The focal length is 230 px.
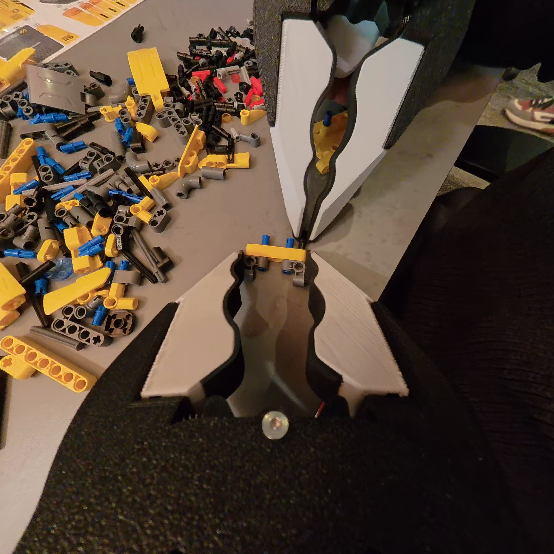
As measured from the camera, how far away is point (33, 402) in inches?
4.92

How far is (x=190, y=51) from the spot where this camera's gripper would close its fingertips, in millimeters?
210

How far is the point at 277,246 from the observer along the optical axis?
149mm

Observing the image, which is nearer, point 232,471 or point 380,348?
point 232,471

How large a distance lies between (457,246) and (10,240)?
0.335 meters

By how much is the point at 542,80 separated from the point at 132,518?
1.386 feet

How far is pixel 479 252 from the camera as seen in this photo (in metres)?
0.185

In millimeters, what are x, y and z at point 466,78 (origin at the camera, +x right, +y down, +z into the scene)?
(181, -189, 222)

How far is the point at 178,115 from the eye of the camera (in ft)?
0.623

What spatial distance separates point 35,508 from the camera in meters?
0.101

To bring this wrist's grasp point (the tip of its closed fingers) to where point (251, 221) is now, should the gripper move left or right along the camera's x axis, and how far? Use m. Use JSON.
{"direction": "left", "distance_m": 0.018}

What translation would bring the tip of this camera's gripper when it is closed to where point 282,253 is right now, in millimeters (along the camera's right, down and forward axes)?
(4, 0, -5)

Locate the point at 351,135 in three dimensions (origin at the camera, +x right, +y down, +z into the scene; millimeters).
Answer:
(39, -73, 121)

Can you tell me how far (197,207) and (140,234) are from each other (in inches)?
1.66

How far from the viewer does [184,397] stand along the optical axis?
0.201 feet

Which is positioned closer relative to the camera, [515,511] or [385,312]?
[385,312]

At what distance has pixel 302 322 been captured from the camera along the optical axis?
0.145m

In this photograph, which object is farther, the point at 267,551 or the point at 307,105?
the point at 307,105

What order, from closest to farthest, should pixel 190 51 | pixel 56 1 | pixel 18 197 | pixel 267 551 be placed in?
pixel 267 551
pixel 18 197
pixel 190 51
pixel 56 1

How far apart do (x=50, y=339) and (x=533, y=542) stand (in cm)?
27.6

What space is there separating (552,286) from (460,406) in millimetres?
130

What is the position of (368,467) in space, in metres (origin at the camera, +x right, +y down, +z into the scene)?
(0.018, 0.037, 0.046)

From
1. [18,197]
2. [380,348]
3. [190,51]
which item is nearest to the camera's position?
[380,348]

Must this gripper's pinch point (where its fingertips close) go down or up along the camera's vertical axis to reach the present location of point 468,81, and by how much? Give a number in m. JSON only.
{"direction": "up", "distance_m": 0.171}

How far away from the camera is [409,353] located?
0.239 feet

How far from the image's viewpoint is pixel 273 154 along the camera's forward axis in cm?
18.4

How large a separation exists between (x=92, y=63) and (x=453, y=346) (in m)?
0.376
